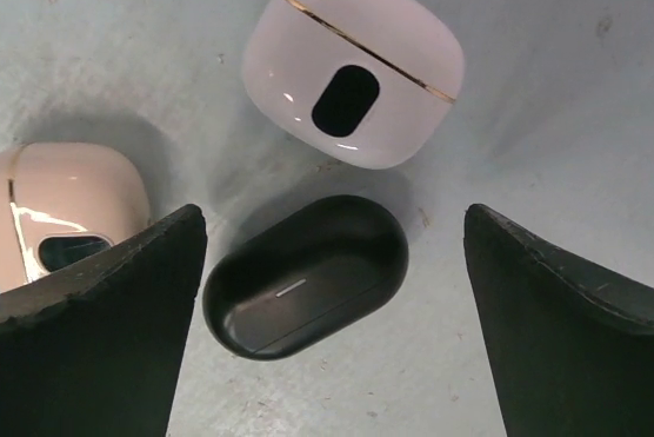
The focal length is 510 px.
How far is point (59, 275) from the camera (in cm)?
9.5
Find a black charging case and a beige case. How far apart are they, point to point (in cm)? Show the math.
Black charging case: pixel (318, 271), depth ~ 14.2 cm
Beige case: pixel (58, 189), depth ~ 12.9 cm
Difference in the image plane ~ 7.0 cm
Depth difference = 14.2 - 12.9 = 1.3 cm
Distance = sqrt(difference in the image plane**2 + depth difference**2) = sqrt(7.0**2 + 1.3**2) = 7.1 cm
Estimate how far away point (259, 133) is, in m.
0.150
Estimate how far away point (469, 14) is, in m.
0.141
